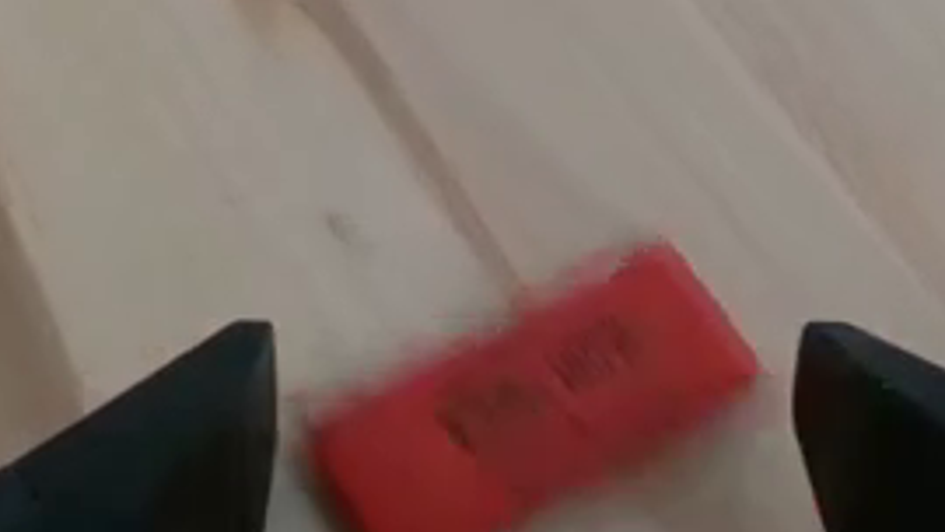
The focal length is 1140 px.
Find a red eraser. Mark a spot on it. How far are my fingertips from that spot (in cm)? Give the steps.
Where the fingertips would meet: at (536, 364), depth ≈ 10.9 cm
Red eraser: at (554, 397), depth ≈ 11.5 cm
Ahead = object depth − fingertip depth = 11.5 − 10.9 = 0.6 cm
Right of the fingertips ≈ 0.3 cm
Down from the fingertips ≈ 0.5 cm
Straight-line distance = √(ahead² + right² + down²) = √(0.6² + 0.3² + 0.5²) = 0.8 cm
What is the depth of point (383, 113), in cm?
13.9
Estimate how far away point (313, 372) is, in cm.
11.8
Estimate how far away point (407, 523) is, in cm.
10.5
